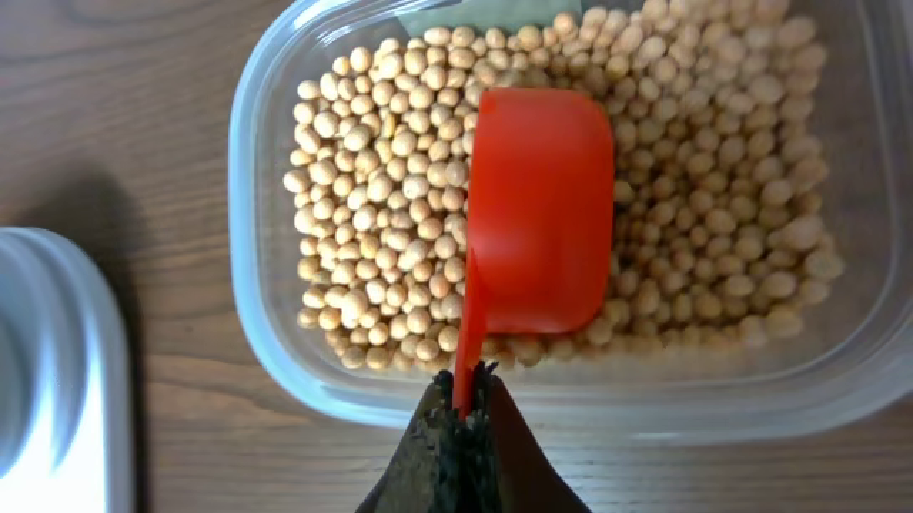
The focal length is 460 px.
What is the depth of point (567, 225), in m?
0.100
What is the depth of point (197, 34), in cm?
23.6
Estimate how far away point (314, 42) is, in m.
0.129
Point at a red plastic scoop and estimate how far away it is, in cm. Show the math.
Pixel: (544, 154)
Edges: (469, 250), (608, 261)
Size in pixels = √((608 − 469)² + (261 − 250)²) = 139 px
Real size ≈ 3.2 cm
Distance = focal length × real size ÷ size in pixels = 460 × 3.2 ÷ 139 = 10.6 cm
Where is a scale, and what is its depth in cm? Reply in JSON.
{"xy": [64, 368], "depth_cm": 20.8}
